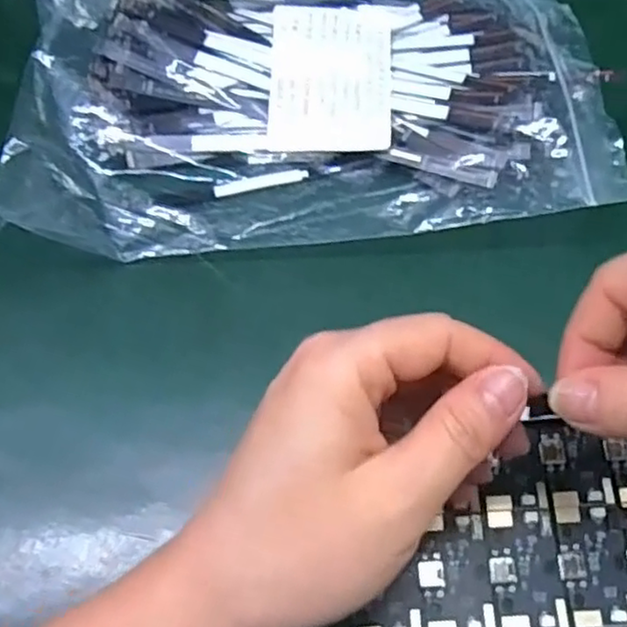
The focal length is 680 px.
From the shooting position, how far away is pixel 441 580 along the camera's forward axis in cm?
20.8

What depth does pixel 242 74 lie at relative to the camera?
0.29 m

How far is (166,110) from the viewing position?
0.28 meters

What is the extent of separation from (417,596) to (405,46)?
216 mm

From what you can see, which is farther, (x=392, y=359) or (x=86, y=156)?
(x=86, y=156)

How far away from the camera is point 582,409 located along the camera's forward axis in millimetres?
160

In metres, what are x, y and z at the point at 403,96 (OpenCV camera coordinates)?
(0.038, -0.090, 0.277)

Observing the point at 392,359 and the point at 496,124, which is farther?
the point at 496,124

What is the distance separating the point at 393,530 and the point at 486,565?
77 millimetres

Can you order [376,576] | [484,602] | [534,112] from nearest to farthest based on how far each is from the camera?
[376,576] < [484,602] < [534,112]

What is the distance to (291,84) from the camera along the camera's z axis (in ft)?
0.93

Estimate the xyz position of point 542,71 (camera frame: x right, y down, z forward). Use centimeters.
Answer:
(9.3, -9.8, 26.6)

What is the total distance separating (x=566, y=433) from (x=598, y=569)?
0.04 m

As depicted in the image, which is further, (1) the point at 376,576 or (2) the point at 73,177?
(2) the point at 73,177

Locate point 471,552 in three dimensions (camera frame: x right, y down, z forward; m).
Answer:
(0.050, 0.075, 0.211)

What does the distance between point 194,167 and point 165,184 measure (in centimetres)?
1.3

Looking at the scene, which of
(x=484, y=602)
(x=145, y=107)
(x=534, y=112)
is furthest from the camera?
(x=145, y=107)

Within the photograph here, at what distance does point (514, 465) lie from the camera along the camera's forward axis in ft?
0.73

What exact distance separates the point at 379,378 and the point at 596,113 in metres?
0.16

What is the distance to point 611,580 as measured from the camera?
20.5 centimetres

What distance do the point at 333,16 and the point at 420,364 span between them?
19.2 cm

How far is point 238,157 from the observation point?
0.922 ft

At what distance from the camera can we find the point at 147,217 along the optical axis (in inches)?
10.52
